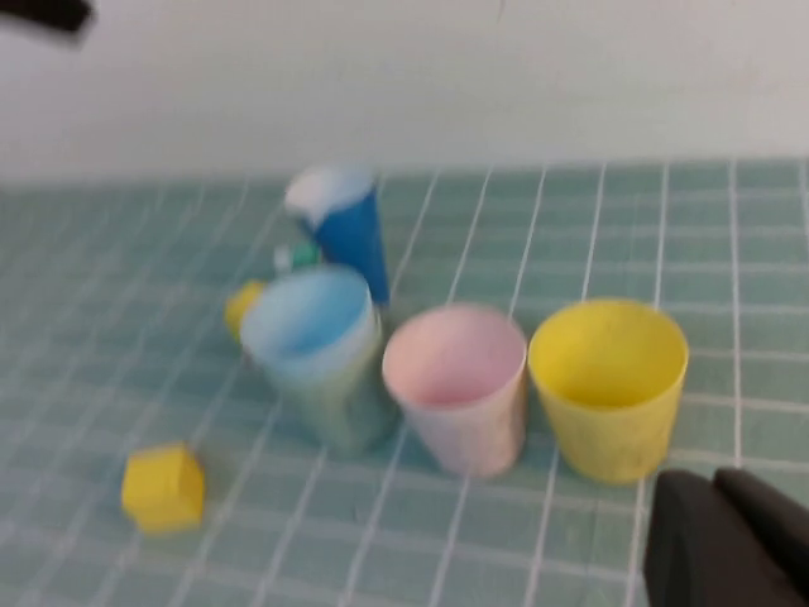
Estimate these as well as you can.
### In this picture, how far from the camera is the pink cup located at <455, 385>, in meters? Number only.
0.451

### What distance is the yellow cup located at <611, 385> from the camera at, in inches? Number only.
17.1

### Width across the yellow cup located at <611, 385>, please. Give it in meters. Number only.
0.071

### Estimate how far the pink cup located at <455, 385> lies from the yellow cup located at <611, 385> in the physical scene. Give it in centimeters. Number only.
8.8

